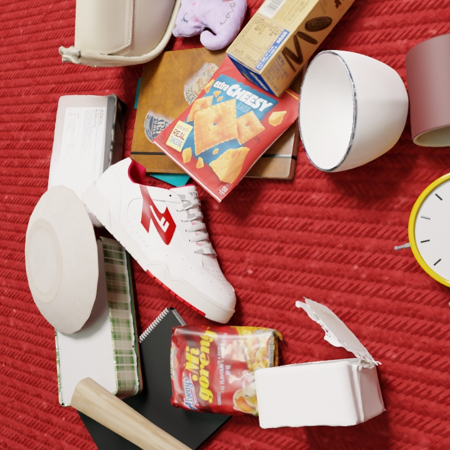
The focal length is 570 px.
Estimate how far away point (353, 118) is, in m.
0.527
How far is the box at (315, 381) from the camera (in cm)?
55.3
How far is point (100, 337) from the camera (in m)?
0.721
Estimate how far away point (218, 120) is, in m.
0.638
